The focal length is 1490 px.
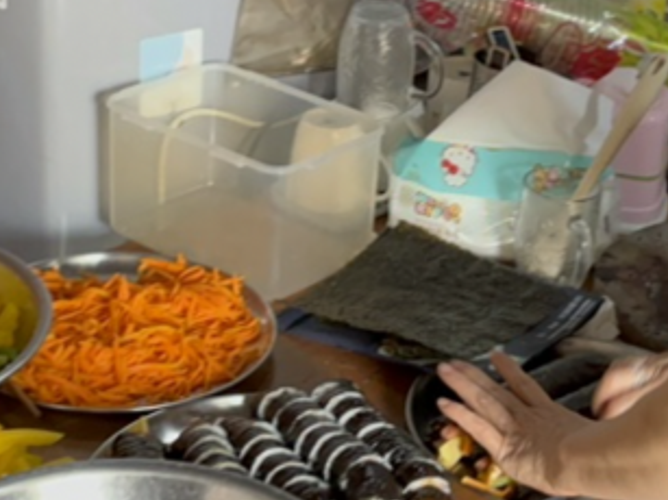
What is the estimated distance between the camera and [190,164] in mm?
1463

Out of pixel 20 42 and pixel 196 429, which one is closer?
pixel 196 429

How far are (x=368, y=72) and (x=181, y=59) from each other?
21 cm

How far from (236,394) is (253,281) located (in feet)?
0.73

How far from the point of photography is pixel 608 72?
1.62 meters

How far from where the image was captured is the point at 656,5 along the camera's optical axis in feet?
5.89

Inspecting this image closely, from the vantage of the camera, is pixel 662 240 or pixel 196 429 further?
pixel 662 240

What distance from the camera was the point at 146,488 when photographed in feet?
3.48

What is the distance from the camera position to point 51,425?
1.23 metres

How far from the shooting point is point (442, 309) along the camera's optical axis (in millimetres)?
1352

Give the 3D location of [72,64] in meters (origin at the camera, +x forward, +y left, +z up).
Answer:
(1.47, 0.26, 0.18)

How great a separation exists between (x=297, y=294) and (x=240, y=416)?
24 cm

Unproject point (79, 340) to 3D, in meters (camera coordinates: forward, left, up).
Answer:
(1.29, 0.22, -0.08)

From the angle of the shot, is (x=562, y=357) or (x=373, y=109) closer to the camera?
(x=562, y=357)

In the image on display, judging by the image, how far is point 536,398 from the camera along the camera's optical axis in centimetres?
123

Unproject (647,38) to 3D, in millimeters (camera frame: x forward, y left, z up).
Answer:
(1647, -345, 234)

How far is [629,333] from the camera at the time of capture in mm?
1378

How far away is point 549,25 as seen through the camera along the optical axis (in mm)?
1669

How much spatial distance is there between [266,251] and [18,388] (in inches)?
11.9

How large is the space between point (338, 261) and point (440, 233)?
105 mm

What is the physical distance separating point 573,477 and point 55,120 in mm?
658
